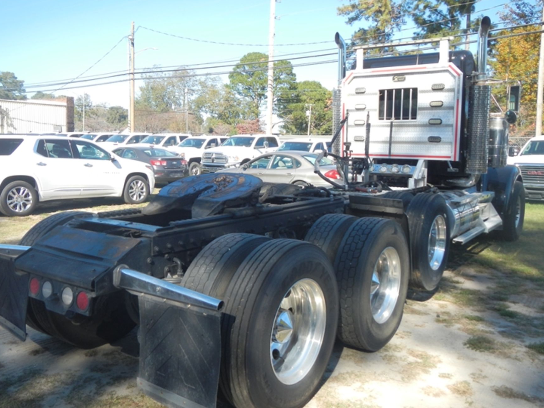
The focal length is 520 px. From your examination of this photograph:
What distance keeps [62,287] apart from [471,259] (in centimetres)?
643

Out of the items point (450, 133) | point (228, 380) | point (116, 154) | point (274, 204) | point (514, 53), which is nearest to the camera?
point (228, 380)

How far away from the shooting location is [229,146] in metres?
21.6

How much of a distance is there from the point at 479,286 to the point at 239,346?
4.62m

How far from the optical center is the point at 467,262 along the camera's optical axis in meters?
7.77

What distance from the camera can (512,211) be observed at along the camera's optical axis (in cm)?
905

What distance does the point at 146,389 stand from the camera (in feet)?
9.33

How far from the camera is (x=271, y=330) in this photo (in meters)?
3.01

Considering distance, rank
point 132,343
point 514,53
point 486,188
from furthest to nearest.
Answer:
1. point 514,53
2. point 486,188
3. point 132,343

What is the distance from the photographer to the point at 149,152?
17346 millimetres

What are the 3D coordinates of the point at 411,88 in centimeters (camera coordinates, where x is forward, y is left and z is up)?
(761, -203, 168)

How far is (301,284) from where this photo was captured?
3.44 meters

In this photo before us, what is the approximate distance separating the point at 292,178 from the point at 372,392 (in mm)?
9768

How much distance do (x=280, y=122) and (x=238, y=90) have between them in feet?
62.5

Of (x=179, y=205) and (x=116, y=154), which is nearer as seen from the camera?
(x=179, y=205)

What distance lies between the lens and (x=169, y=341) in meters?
2.78

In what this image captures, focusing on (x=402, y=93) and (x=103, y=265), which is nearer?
(x=103, y=265)

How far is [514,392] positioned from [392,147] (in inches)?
184

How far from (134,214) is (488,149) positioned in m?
5.96

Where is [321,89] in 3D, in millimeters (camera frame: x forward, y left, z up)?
(69526, -6576, 15218)

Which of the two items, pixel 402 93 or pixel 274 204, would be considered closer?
pixel 274 204

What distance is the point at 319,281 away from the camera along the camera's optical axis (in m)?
3.51

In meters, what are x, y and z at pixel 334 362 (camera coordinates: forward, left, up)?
(4.20, -0.50, -1.27)
